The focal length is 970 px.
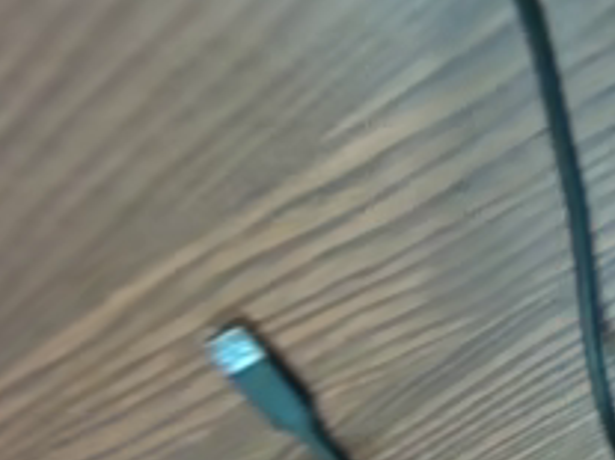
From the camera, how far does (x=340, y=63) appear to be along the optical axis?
24.4 centimetres

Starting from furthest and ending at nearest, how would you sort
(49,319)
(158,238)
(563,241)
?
(49,319) > (158,238) > (563,241)

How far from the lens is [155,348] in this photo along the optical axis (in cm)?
31.7

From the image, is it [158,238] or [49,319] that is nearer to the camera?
[158,238]

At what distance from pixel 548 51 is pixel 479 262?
0.217 feet

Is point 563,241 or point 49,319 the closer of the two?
point 563,241

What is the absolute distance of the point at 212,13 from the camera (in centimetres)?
24.8

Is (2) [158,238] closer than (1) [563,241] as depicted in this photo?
No

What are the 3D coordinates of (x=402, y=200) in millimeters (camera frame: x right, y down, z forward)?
(26, -8, 261)

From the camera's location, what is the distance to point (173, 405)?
1.079 ft

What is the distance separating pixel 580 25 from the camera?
21.9 centimetres

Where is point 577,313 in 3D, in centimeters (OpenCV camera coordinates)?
(7.6, 2.4, 26.3)

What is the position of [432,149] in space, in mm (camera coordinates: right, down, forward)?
(33, -21, 250)

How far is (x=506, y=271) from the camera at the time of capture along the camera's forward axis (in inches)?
10.36

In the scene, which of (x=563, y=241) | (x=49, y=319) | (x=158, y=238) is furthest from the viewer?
(x=49, y=319)

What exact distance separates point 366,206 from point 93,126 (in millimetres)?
76

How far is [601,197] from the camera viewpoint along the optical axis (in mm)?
242

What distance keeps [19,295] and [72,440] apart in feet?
0.197

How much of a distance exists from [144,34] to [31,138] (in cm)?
5.0

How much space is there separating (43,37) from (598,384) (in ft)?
0.584

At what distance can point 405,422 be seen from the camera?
1.001 feet

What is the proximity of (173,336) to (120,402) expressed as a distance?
3.7 cm

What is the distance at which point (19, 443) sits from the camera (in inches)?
14.18
